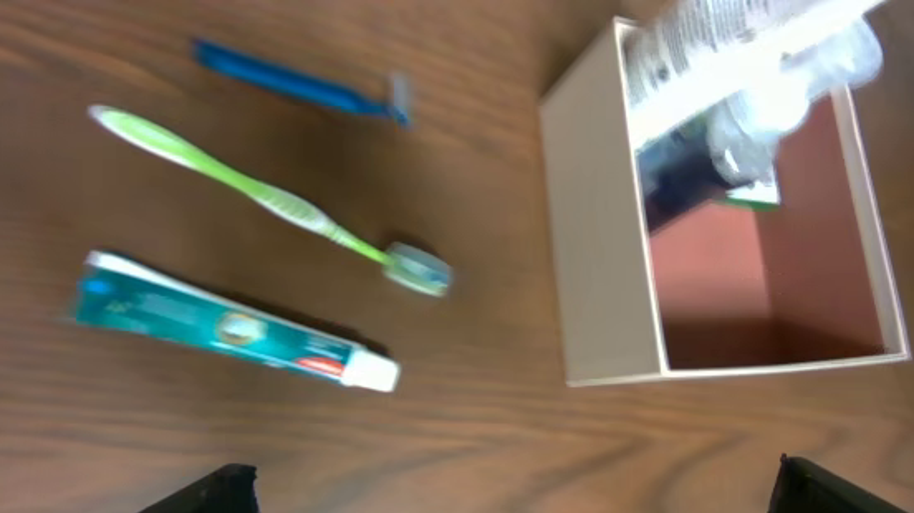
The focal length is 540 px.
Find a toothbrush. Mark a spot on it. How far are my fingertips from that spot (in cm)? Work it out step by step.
Where the fingertips would meet: pixel (498, 489), depth ≈ 9.5 cm
Toothbrush: pixel (418, 270), depth ≈ 29.2 cm
Ahead = object depth - fingertip depth = 29.2 - 9.5 = 19.7 cm
Right of the fingertips ≈ -4.5 cm
Down from the fingertips ≈ -4.9 cm
Straight-line distance = sqrt(ahead^2 + right^2 + down^2) = sqrt(19.7^2 + (-4.5)^2 + (-4.9)^2) = 20.8 cm
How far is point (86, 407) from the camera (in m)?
0.234
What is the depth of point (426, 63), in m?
0.338
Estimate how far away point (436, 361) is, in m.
0.302
